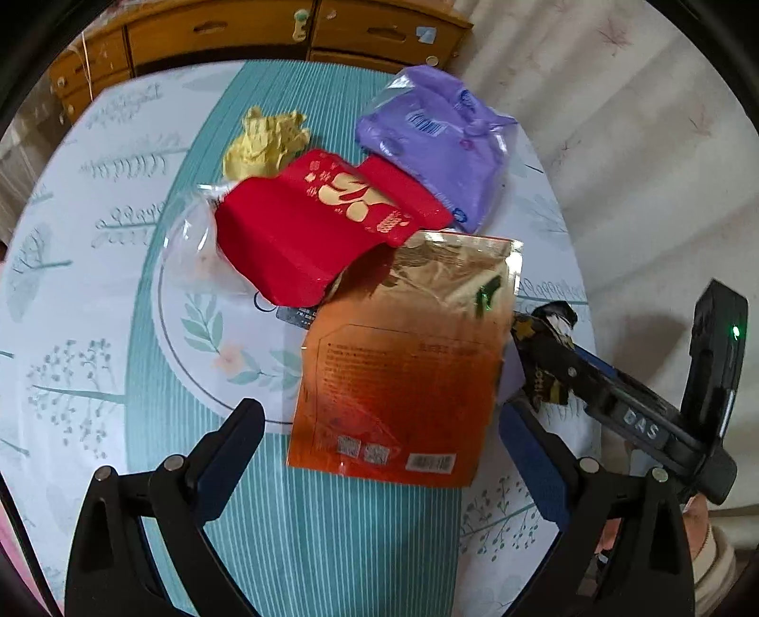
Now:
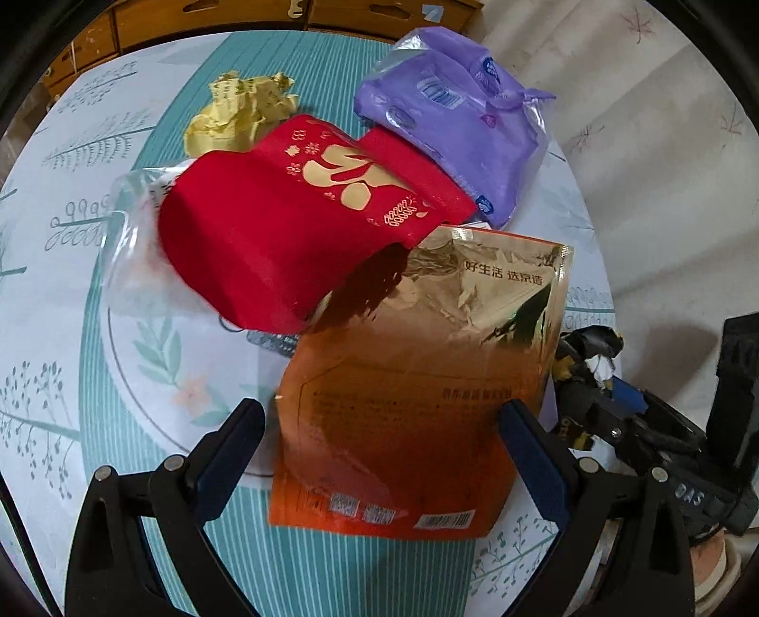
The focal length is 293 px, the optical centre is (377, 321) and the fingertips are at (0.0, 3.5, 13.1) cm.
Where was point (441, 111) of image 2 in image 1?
[425, 139]
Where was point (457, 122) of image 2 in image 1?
[439, 147]
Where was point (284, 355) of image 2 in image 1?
[304, 328]
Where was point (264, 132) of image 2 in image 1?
[287, 161]
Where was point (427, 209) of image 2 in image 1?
[408, 219]
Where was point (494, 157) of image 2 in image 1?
[470, 175]
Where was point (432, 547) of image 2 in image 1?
[423, 494]
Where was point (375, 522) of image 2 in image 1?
[373, 462]
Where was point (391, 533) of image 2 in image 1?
[387, 476]
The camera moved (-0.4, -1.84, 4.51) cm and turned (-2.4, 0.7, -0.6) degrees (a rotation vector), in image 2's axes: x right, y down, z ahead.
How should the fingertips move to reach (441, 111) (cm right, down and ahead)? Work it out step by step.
In image 1: (425, 139)
Lens distortion: too large to triangulate
Estimated depth ≈ 15.9 cm
Right of the camera ≈ 4.3 cm
Down from the camera ≈ -14.3 cm
From the fingertips = (right, down, depth) - fingertips = (4.3, -14.3, 15.9) - (0.0, 3.5, 13.1) = (4.3, -17.8, 2.8) cm
Between the fingers? no
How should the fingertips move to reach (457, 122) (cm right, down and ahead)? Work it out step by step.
In image 1: (439, 147)
Lens distortion: too large to triangulate
Estimated depth ≈ 15.9 cm
Right of the camera ≈ 5.3 cm
Down from the camera ≈ -13.4 cm
From the fingertips = (right, down, depth) - fingertips = (5.3, -13.4, 15.9) - (0.0, 3.5, 13.1) = (5.3, -16.9, 2.8) cm
Between the fingers? no
